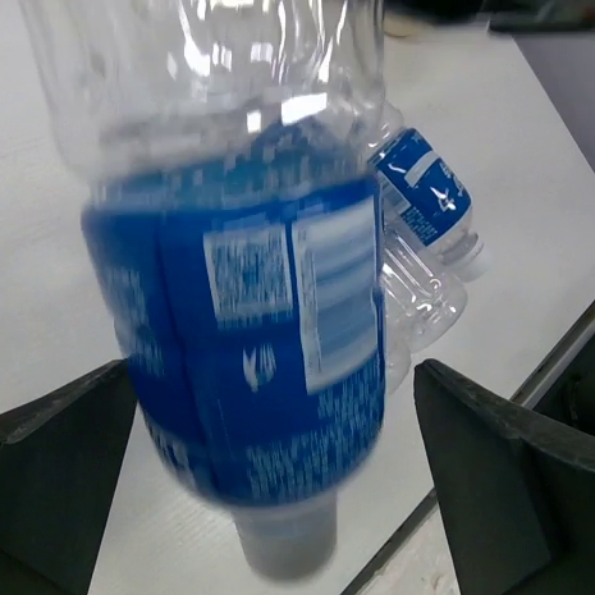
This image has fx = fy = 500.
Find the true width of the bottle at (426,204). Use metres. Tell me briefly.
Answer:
In reality, the bottle at (426,204) is 0.057 m wide.
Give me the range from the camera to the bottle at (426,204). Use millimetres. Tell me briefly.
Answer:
In camera coordinates, the bottle at (426,204) has a depth of 330 mm.
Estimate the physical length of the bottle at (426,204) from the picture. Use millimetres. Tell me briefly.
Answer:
In real life, the bottle at (426,204) is about 122 mm long.
